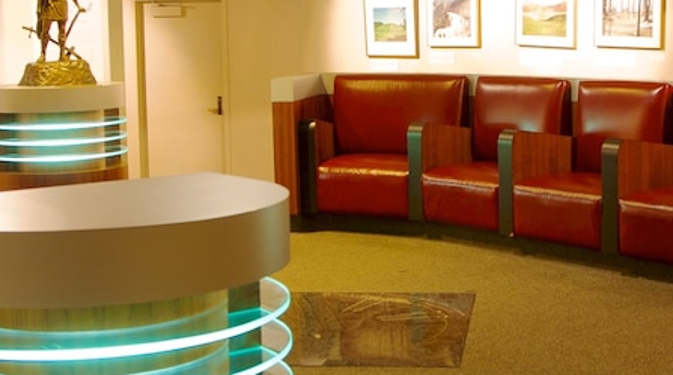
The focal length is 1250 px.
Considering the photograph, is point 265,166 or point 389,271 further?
point 265,166

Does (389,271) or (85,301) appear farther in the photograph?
(389,271)

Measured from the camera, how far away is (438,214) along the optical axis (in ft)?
29.4

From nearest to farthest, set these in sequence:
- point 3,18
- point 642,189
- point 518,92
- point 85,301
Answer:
point 85,301 < point 642,189 < point 518,92 < point 3,18

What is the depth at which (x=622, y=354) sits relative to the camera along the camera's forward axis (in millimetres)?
5895

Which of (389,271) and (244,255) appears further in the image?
(389,271)

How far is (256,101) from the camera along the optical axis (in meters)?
12.6

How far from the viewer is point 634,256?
753 cm

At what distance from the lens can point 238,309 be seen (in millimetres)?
3174

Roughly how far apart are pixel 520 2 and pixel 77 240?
782 cm

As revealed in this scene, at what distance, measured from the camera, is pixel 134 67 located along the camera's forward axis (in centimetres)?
1255

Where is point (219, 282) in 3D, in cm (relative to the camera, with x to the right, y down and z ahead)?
(-27, 22, 293)

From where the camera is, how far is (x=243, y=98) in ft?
41.3

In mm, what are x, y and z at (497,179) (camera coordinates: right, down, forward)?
(1119, -53, 8624)

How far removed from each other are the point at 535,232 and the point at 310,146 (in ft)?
7.38

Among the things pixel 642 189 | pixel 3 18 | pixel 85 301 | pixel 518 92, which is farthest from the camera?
pixel 3 18

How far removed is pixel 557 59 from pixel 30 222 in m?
7.58

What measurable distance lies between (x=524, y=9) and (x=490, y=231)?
2.32m

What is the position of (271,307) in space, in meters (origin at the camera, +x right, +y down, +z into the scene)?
(-0.16, 0.30, 3.18)

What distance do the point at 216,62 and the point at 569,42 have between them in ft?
13.3

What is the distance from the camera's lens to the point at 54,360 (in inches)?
114

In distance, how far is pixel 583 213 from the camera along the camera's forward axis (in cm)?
779

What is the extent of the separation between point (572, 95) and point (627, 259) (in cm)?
164
